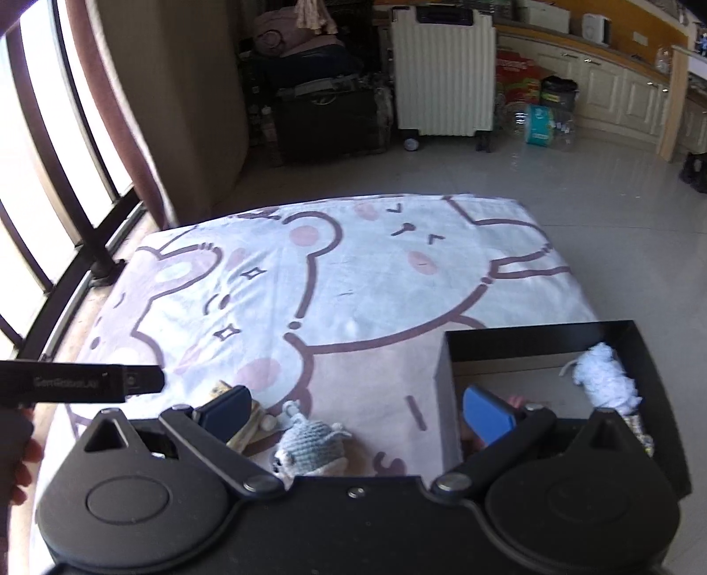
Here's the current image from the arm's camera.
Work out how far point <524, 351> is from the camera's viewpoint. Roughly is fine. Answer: 25cm from the camera.
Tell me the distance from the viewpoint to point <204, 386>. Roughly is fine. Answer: It's about 29cm away.
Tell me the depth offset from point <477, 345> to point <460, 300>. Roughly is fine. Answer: Point <460, 300> is farther by 9cm.
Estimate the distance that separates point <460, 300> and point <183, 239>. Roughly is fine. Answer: Roughly 43cm in a straight line.
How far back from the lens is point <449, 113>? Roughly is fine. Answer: 92cm, roughly.
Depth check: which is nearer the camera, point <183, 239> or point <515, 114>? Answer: Closer: point <183, 239>
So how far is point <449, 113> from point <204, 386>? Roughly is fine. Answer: About 106cm.
